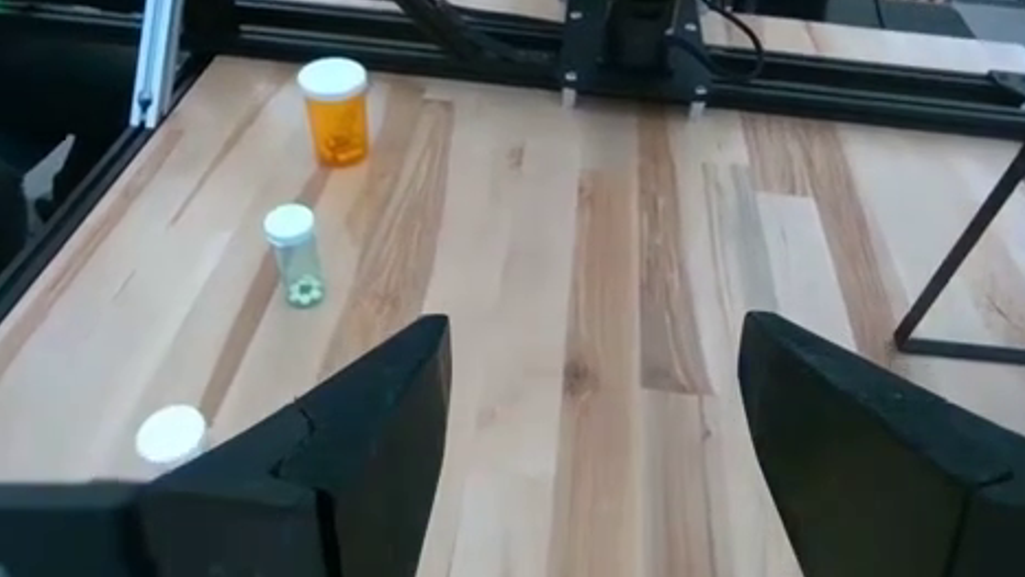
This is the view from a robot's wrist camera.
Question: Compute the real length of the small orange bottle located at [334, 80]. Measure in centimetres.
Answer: 7.6

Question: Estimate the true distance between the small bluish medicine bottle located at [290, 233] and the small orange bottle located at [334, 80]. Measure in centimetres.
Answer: 14.5

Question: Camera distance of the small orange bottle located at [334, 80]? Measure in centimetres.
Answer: 48.5

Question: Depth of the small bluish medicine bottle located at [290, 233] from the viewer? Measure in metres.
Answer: 0.383

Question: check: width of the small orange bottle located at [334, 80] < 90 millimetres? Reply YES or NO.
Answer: YES.

